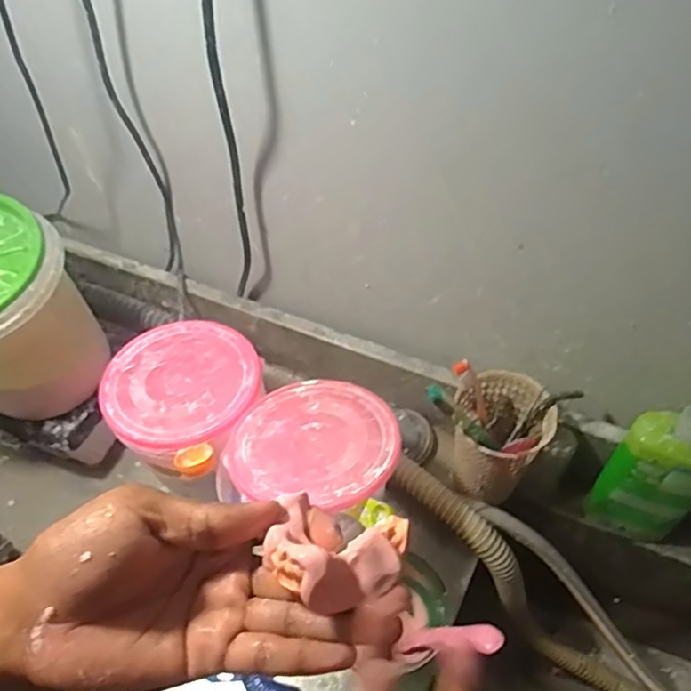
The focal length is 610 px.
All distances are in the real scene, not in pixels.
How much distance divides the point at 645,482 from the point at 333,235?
391 millimetres

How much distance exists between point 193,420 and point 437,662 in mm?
410

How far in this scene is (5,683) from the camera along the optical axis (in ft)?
0.848

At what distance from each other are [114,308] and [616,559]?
711 mm

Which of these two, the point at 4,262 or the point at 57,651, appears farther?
the point at 4,262

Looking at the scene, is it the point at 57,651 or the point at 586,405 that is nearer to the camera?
the point at 57,651

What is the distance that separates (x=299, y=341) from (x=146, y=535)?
1.651 feet

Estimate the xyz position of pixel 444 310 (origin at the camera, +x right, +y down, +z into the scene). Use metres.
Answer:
(0.105, -0.032, 0.651)

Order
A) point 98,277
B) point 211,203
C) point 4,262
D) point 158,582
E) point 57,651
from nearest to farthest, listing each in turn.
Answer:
point 57,651, point 158,582, point 4,262, point 211,203, point 98,277

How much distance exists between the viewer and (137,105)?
63.8 cm

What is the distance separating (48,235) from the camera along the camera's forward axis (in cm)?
62.8

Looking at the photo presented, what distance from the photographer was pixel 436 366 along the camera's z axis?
0.689m

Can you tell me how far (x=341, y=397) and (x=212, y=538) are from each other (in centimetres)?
33.3

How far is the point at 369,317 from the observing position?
724 mm

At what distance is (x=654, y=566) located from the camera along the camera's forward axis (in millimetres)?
650

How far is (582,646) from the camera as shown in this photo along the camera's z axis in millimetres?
812

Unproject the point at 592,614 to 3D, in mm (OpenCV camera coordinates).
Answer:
(293, 317, 663)

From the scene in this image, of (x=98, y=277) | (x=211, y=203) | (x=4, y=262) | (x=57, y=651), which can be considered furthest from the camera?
(x=98, y=277)

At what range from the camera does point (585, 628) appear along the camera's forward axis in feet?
2.699

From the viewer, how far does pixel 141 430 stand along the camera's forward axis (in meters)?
0.586

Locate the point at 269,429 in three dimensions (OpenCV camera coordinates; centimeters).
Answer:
(-7.0, 8.1, 57.2)

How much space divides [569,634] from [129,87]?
33.75 inches
